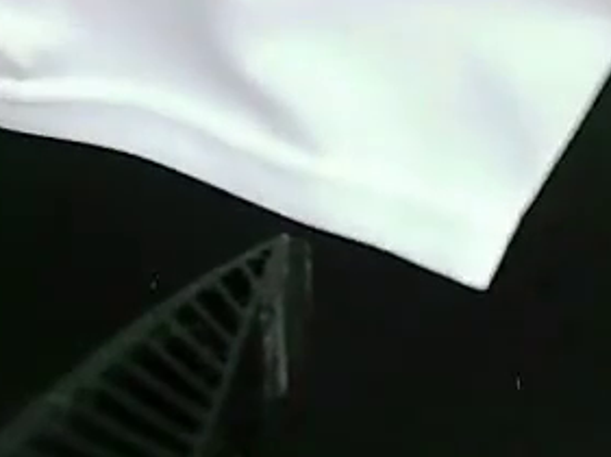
distance the surface at (x=588, y=403) to the surface at (x=362, y=431): 2 in.
the surface at (x=522, y=386) distance from viewpoint: 9 in.
how much farther the surface at (x=362, y=431) is than the surface at (x=98, y=379): 5 in.
sensor-to-surface at (x=383, y=431) distance: 9 in.
lens-to-surface at (x=588, y=403) distance: 9 in.
